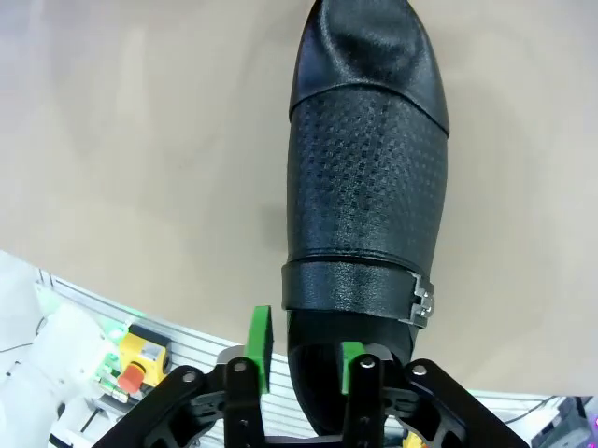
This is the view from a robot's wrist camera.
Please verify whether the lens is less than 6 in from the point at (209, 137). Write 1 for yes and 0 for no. 0
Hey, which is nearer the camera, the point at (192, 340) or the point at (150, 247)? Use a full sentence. Measured from the camera, the closer of the point at (192, 340) and the point at (150, 247) is the point at (150, 247).
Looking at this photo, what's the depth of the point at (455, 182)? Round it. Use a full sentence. The camera is separated from the point at (455, 182) by 8 in.
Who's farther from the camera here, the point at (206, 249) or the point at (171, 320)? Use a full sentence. Seen from the camera, of the point at (206, 249) and the point at (171, 320) the further one is the point at (171, 320).
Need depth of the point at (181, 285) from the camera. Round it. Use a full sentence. The camera sees the point at (181, 285) at a depth of 11 in.
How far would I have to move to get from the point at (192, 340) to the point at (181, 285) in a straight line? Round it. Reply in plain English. Straight-line distance, the point at (192, 340) to the point at (181, 285): 11 in.
